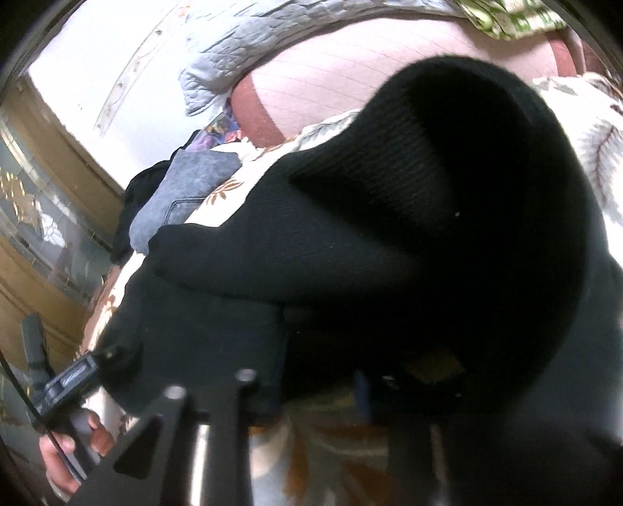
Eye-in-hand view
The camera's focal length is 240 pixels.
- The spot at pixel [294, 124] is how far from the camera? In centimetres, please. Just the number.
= 40.7
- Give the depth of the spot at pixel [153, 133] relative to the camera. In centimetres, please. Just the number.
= 71.6
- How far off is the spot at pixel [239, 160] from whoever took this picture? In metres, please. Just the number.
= 0.391
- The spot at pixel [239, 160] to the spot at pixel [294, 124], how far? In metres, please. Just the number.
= 0.131
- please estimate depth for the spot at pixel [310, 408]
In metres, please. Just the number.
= 0.114
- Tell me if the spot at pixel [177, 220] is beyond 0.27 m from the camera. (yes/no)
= yes
